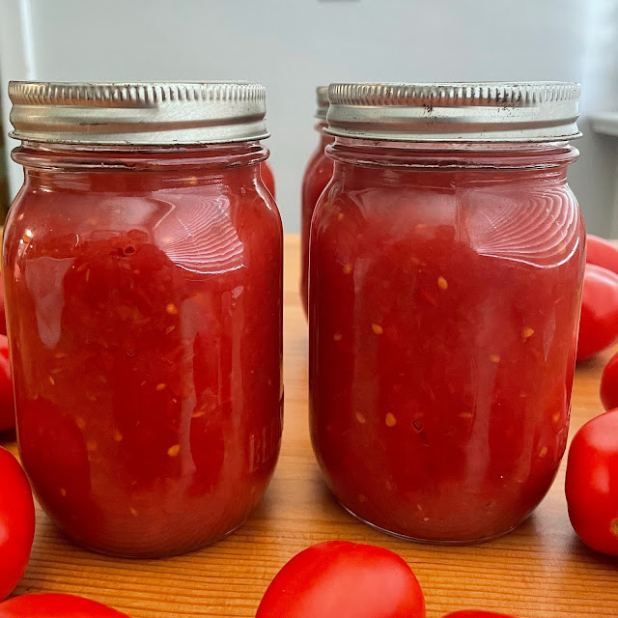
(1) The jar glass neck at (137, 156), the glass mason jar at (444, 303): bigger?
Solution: glass mason jar
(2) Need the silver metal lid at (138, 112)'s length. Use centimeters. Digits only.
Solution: 6.9
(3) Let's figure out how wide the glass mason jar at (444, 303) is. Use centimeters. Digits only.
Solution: 8.0
